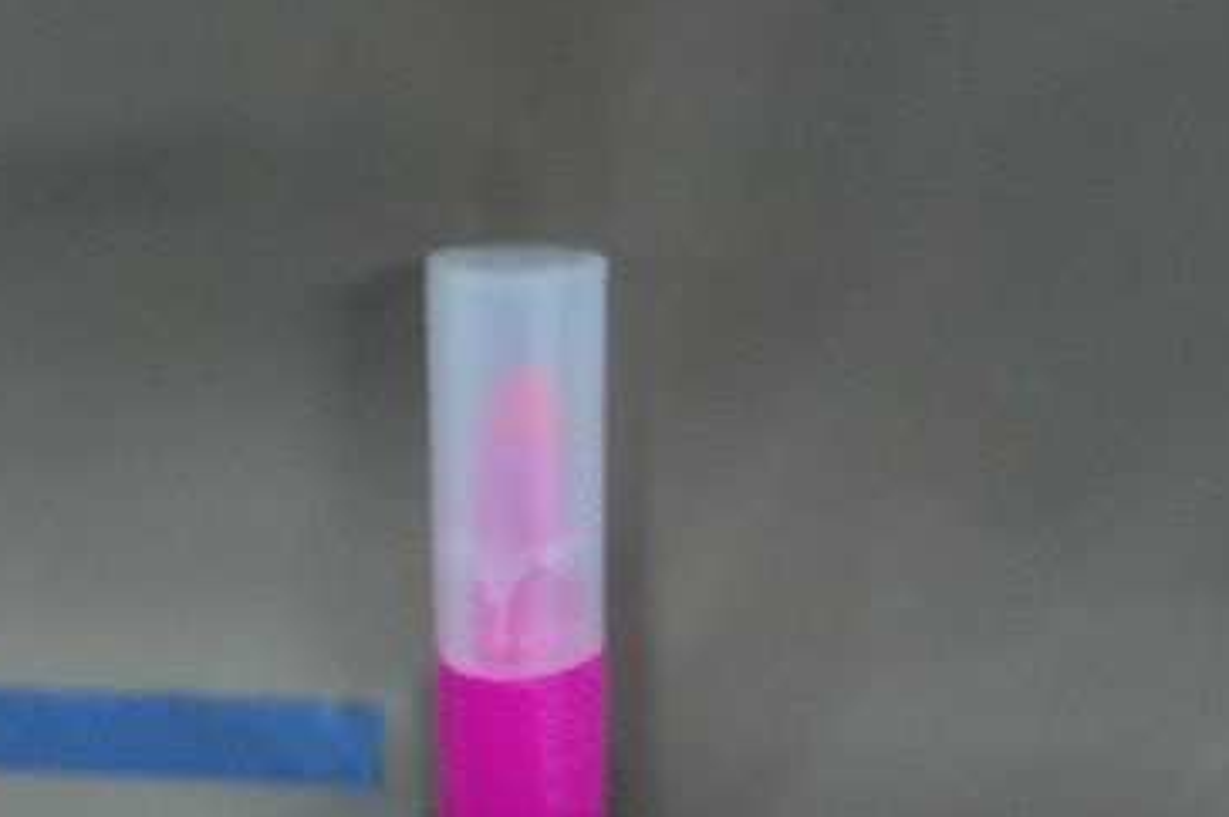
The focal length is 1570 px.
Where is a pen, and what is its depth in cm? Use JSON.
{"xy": [514, 312], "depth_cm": 12.7}
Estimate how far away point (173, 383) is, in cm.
15.6
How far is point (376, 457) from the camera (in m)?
0.154
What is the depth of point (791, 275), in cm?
14.0
